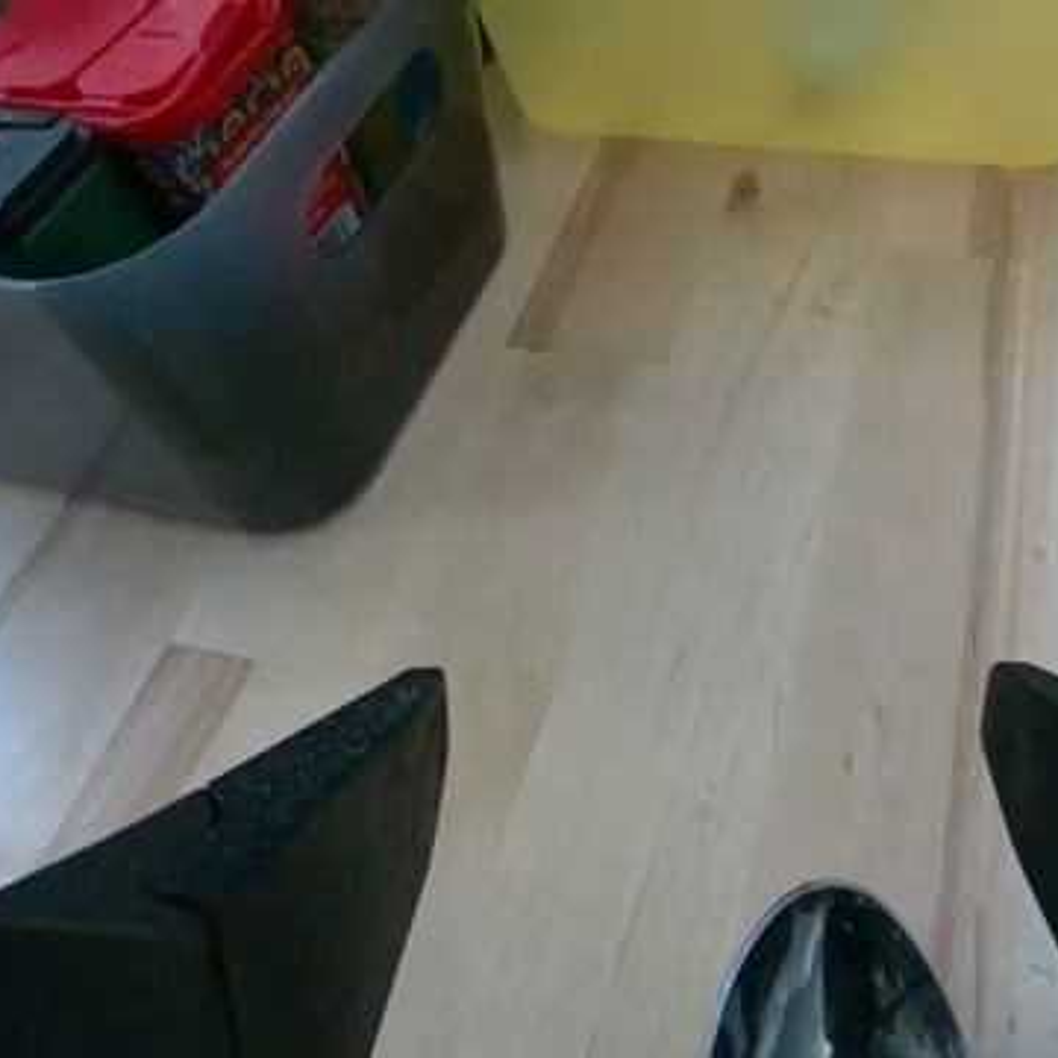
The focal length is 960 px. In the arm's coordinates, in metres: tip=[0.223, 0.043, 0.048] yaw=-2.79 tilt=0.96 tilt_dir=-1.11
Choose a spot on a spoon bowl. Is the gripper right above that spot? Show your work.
Spoon bowl: at (839, 985)
Going straight down, the gripper lands at: (747, 863)
Gap right in the picture ≈ 0.012 m
Gap up in the picture ≈ -0.023 m
Picture right, in the arm's axes = (cos(yaw), sin(yaw)) = (cos(-2.79), sin(-2.79)) = (-0.939, -0.344)
Picture up, in the arm's axes = (-sin(yaw), cos(yaw)) = (0.344, -0.939)
Move = gap right × picture right + gap up × picture up = 0.012 × (-0.939, -0.344) + (-0.023) × (0.344, -0.939) = (-0.019, 0.017) m
Goal = tip + move = (0.223, 0.043) + (-0.019, 0.017) = (0.204, 0.060) m
Distance to move = √((-0.019)² + 0.017²) = 0.025 m
Lined up (within 0.02 m)? 0.025 ≥ 0.02, so no
